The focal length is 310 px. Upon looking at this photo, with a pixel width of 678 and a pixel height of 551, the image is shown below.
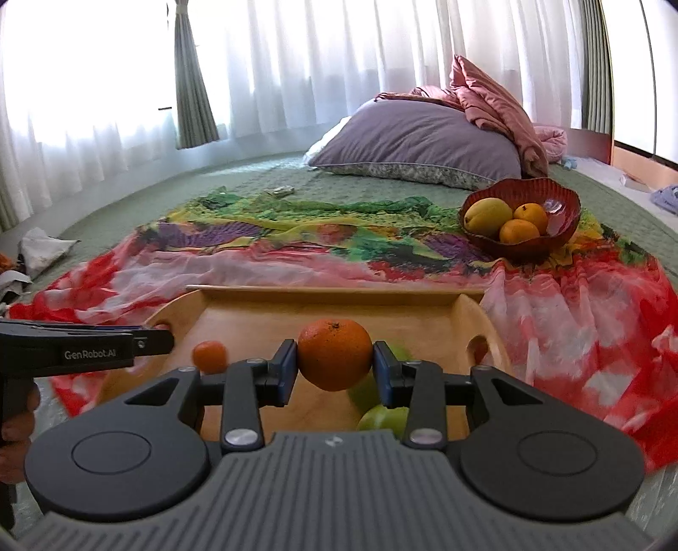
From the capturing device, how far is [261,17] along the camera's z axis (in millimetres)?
1277

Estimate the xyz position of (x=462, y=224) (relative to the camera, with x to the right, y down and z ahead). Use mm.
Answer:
(213, -75, 493)

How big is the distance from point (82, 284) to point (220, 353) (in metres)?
0.426

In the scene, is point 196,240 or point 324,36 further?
point 324,36

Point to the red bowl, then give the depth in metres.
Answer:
(559, 229), 0.395 metres

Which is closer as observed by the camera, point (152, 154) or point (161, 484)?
point (161, 484)

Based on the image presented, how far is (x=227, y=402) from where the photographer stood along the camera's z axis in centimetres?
7.0

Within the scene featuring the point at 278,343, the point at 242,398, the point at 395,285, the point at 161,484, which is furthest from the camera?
the point at 395,285

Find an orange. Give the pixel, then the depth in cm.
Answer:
(335, 354), 11.9 cm

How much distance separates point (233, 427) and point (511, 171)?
2.869ft

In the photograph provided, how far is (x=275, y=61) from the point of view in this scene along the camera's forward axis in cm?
141.4

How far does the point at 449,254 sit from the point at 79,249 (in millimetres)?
965

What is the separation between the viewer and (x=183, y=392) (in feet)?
0.232

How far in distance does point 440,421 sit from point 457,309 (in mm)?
283

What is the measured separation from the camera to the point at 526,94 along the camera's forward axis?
3.896ft

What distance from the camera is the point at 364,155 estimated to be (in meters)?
0.926

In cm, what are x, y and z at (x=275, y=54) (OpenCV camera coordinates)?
(-31.6, -115.3, 138.4)

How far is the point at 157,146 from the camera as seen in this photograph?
55.58 inches

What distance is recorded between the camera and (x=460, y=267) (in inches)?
16.30
